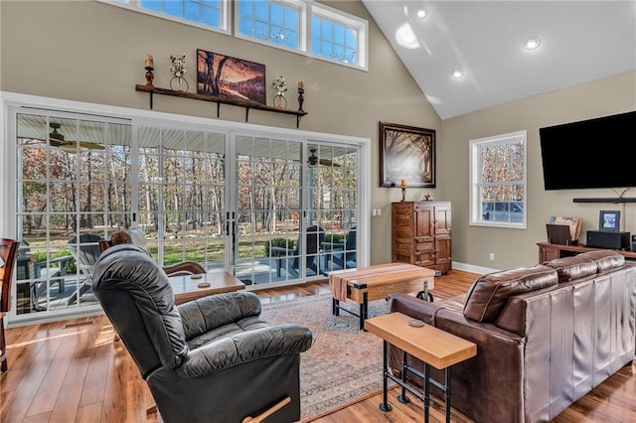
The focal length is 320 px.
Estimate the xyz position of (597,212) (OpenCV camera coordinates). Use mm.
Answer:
(3696, 20, 4285)

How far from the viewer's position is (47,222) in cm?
347

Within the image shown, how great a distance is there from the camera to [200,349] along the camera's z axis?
58.1 inches

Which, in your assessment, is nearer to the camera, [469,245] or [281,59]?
[281,59]

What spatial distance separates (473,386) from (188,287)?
2.09 meters

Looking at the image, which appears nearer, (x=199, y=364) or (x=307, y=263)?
(x=199, y=364)

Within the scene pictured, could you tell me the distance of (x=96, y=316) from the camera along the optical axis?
12.1 ft

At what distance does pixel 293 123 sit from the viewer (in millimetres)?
4816

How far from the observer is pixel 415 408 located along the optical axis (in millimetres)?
2016

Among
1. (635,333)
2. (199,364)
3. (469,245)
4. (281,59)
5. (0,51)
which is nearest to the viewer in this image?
(199,364)

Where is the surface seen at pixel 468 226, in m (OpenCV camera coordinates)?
(2.75, 0.28, 5.93)

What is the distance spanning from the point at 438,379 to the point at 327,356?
97cm

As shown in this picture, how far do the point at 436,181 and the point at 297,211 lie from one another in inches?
118

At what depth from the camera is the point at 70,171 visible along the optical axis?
357 cm

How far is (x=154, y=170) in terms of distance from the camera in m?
3.98

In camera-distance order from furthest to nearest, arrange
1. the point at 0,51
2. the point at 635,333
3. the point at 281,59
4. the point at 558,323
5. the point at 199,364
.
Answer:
the point at 281,59 > the point at 0,51 > the point at 635,333 > the point at 558,323 > the point at 199,364

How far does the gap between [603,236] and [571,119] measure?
1.69 metres

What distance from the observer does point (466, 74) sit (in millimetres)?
5281

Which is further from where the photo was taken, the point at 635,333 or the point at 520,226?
the point at 520,226

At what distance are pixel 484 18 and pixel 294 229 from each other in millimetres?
3976

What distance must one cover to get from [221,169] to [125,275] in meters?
3.32

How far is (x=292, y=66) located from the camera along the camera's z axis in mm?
4816

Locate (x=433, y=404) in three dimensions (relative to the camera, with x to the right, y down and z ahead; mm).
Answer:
(728, 1215, 2039)
